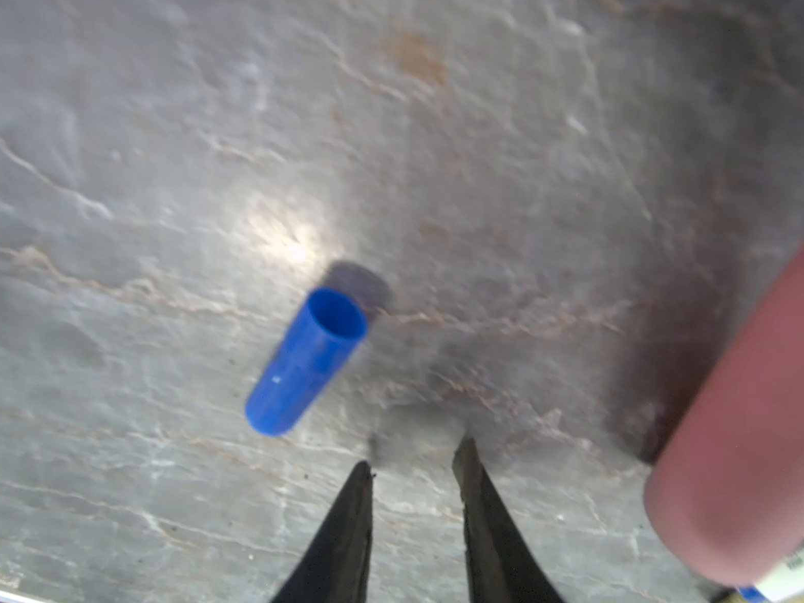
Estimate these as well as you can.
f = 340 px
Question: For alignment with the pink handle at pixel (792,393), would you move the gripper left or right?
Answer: Right.

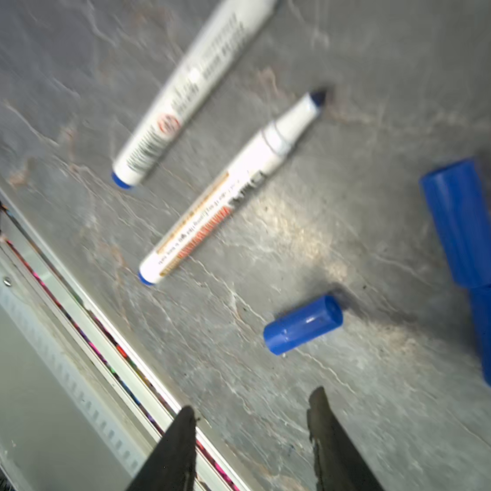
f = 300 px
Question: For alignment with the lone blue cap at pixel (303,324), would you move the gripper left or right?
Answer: Right.

